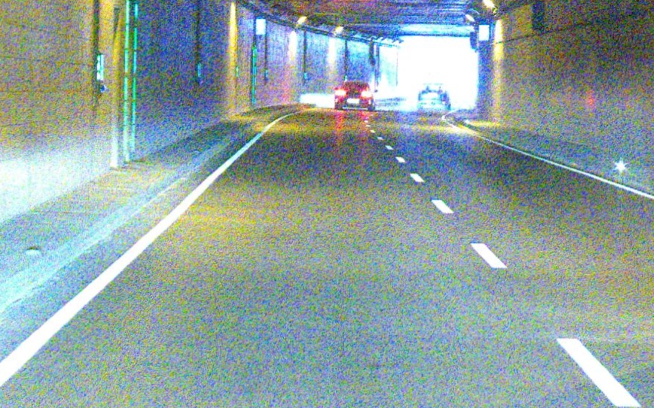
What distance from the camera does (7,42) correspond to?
21200 millimetres

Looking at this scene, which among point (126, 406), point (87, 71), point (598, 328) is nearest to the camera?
point (126, 406)

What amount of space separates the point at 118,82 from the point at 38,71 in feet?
27.1

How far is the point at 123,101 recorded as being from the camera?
3227 centimetres

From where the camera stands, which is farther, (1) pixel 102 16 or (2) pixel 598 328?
(1) pixel 102 16

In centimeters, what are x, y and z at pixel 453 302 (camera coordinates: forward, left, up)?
(1801, -88, -68)

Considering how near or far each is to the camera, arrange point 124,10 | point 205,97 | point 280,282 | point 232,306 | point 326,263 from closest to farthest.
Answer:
1. point 232,306
2. point 280,282
3. point 326,263
4. point 124,10
5. point 205,97

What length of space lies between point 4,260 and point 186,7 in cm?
2628

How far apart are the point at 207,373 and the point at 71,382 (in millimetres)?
883

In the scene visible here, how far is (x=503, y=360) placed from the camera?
1434 cm

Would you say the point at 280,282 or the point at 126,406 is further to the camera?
the point at 280,282

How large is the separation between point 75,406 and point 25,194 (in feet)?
33.9

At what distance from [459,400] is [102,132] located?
17.4 meters

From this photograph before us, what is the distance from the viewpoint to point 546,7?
7924 cm

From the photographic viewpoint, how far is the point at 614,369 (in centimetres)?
1399

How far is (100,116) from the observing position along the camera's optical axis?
29572 millimetres

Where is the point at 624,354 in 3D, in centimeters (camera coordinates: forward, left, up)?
(1495, -173, -86)

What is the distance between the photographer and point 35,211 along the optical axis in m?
23.4

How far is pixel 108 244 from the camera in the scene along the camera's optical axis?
22.2 m

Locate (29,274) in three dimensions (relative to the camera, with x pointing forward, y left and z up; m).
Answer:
(17.77, 2.05, -0.48)

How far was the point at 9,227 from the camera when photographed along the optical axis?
21.6 meters

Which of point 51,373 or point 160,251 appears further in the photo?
point 160,251

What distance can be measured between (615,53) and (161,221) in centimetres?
3280
